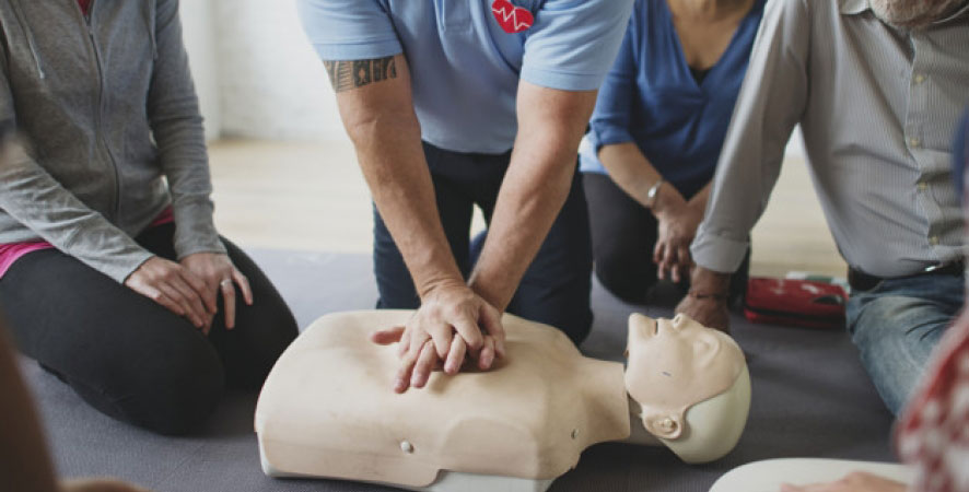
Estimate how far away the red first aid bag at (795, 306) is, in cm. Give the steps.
Opposite edges: (744, 297), (845, 307)
Actual size ≈ 26.0 cm
Apparent size = √((845 − 744)² + (307 − 297)²) = 101 px
Focal length ≈ 780 px
Distance = focal length × actual size ÷ apparent size = 780 × 26.0 ÷ 101 = 200.8 cm
